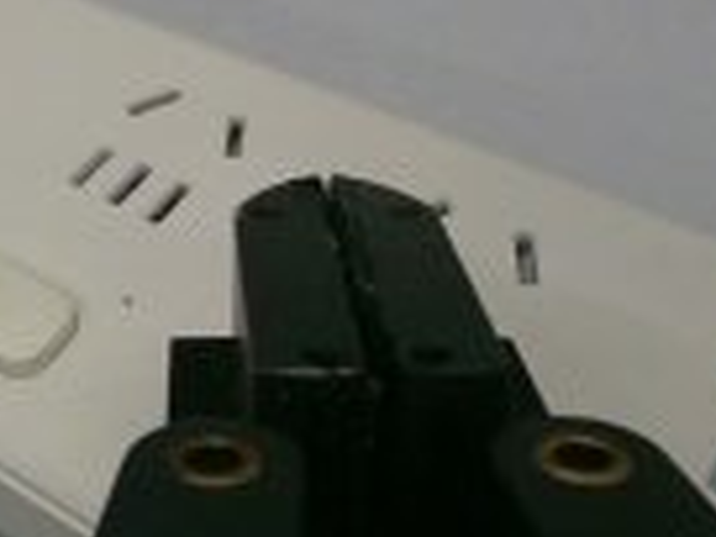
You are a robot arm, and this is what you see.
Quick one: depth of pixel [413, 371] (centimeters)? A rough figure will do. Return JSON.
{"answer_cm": 8}
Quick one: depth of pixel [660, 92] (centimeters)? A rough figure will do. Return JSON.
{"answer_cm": 20}
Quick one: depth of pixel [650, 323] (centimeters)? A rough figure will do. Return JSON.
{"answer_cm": 13}
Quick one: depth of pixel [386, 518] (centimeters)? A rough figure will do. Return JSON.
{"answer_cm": 8}
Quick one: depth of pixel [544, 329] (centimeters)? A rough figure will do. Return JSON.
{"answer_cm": 13}
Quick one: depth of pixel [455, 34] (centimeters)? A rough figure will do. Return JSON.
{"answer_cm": 21}
